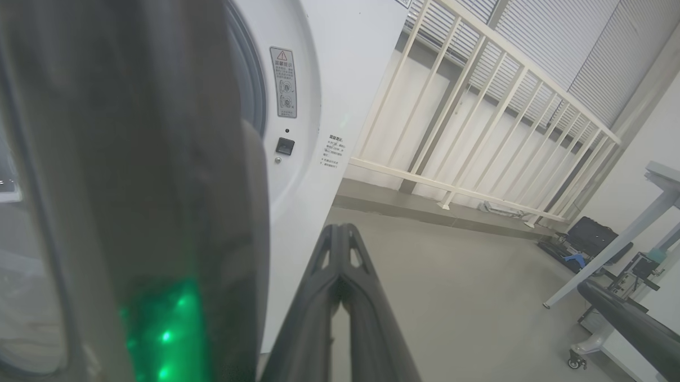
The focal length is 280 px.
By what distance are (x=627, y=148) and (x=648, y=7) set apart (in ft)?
2.77

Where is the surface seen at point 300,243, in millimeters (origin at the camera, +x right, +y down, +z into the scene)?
(-61, 82, 437)

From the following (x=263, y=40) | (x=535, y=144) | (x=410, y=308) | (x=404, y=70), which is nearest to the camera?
(x=263, y=40)

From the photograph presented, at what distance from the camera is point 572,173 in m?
1.74

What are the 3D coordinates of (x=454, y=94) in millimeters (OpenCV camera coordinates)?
(538, -454, 1264)

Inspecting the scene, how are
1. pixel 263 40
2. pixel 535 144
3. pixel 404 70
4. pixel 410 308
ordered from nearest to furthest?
pixel 263 40 < pixel 410 308 < pixel 404 70 < pixel 535 144

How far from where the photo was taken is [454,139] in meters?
1.39

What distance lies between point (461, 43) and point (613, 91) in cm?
125.7

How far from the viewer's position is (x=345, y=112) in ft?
1.16

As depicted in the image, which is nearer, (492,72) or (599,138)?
(492,72)

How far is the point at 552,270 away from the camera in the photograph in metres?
1.47

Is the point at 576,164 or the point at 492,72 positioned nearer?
the point at 492,72

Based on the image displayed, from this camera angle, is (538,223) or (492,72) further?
(538,223)

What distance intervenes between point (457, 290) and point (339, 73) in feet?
3.15

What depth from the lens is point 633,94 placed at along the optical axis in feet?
5.42

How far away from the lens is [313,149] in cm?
36.8

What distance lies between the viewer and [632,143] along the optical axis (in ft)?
5.48

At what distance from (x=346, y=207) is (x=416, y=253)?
37.9 centimetres

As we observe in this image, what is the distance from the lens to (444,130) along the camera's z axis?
4.520ft

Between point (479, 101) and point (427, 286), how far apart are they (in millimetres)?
897

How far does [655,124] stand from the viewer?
1582 mm

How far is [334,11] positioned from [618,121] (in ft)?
7.72

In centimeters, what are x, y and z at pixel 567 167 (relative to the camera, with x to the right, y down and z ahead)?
(145.4, -15.0, 169.5)
